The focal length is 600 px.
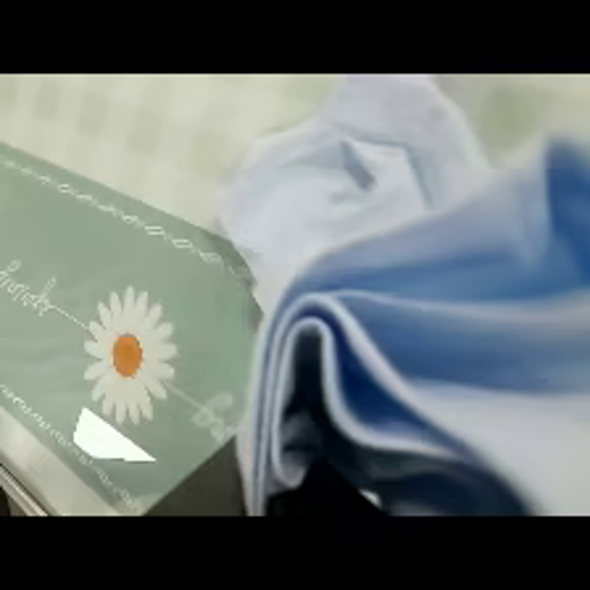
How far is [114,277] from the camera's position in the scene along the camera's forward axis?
0.538 m

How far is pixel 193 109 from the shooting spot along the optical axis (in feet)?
1.628

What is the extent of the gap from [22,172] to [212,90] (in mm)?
249

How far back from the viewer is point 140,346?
519mm

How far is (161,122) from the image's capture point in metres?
0.516

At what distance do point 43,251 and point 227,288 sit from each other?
9.25 inches

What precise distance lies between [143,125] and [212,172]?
97 mm

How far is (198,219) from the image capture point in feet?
1.587

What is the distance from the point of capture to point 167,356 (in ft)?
1.645

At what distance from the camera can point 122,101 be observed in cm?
54.5

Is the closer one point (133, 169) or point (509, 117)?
point (509, 117)

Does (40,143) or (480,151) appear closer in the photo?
(480,151)

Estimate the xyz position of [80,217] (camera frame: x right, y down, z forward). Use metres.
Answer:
(-0.165, -0.104, 0.568)

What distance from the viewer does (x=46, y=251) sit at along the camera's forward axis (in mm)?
593

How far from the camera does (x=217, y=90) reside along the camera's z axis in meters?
0.483

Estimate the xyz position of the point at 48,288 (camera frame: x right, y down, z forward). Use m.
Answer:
(-0.202, -0.038, 0.589)

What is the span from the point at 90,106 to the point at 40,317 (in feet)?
0.680

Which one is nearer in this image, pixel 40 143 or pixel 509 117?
pixel 509 117

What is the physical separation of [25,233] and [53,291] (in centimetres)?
7.8

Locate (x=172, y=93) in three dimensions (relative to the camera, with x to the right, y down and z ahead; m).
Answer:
(-0.071, -0.198, 0.511)

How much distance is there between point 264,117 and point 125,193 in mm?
154
